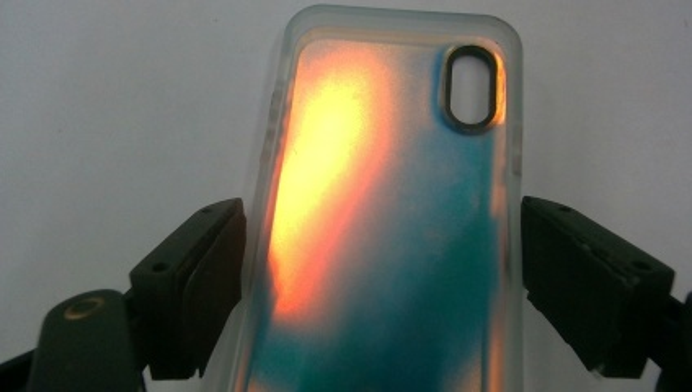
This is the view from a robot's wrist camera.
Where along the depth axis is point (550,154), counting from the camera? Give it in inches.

4.3

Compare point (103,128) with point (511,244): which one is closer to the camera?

point (511,244)

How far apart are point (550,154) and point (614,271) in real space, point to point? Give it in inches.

2.3

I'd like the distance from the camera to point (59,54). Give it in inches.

4.7

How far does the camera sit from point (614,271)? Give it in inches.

2.4

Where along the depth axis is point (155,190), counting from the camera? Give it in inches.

4.2

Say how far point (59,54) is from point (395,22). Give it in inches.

4.5

